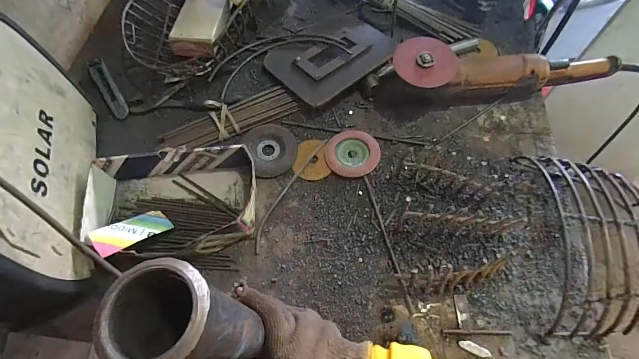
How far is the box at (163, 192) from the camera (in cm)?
47.0
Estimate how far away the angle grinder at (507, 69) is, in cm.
55.3
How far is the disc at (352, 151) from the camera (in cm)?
53.3
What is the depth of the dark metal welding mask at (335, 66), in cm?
61.0
